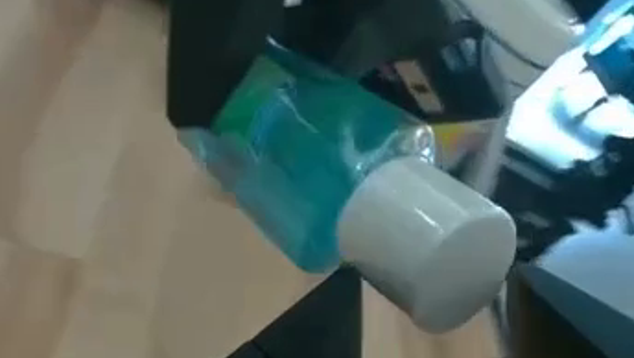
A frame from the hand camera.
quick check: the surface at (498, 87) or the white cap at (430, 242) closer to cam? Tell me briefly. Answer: The white cap at (430, 242), by the look of it.
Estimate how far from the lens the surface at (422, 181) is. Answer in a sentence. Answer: The surface at (422, 181) sits about 11.0 centimeters away.
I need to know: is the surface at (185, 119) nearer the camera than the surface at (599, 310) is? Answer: no
